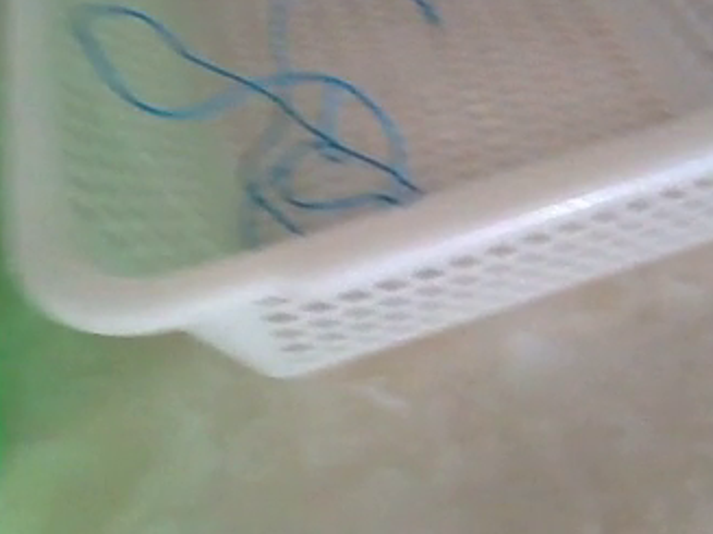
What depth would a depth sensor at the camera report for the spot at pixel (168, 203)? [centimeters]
28.6
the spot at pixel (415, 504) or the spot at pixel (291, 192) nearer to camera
spot at pixel (415, 504)
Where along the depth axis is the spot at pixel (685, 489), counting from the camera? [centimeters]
24.9
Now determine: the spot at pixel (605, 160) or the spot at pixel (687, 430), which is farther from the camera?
spot at pixel (687, 430)
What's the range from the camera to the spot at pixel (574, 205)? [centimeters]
18.9
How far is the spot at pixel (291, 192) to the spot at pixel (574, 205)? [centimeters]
16.5
